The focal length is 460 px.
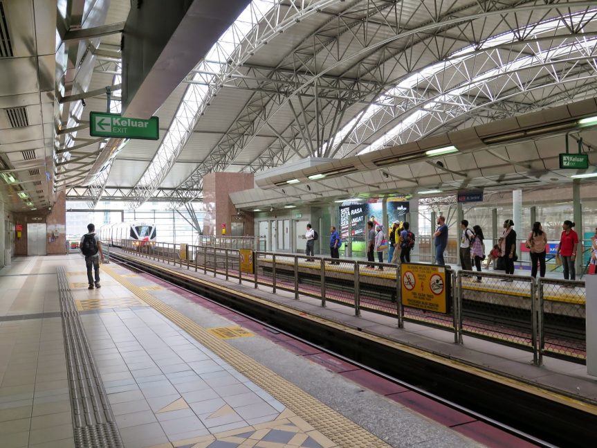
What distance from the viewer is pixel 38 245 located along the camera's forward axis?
33.3 meters

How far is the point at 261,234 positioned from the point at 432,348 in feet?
76.8

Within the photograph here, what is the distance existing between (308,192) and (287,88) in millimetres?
8349

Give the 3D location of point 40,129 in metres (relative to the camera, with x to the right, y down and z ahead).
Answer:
(-4.09, -1.50, 7.33)

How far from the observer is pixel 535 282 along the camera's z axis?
522 cm

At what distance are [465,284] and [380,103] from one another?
937 inches

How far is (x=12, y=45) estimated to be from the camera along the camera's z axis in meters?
3.78

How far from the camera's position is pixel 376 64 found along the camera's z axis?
958 inches

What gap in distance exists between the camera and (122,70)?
216 inches

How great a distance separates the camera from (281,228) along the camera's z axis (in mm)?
26391

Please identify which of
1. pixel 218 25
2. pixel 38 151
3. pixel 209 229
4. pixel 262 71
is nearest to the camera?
pixel 218 25

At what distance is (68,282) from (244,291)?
21.5ft

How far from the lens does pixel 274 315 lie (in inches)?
364

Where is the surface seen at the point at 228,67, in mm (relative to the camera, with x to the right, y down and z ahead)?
(-3213, -7190, 21266)

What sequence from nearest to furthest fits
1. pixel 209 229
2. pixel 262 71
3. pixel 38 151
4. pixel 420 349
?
pixel 420 349 < pixel 38 151 < pixel 262 71 < pixel 209 229

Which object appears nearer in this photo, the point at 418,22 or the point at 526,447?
the point at 526,447

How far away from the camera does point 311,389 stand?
4715 millimetres

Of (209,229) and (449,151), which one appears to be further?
(209,229)

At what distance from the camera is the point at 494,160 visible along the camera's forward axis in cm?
1161

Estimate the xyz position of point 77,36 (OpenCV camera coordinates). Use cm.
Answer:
(-209, -177, 438)

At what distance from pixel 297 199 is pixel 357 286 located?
14.0 m

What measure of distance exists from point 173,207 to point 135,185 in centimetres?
723
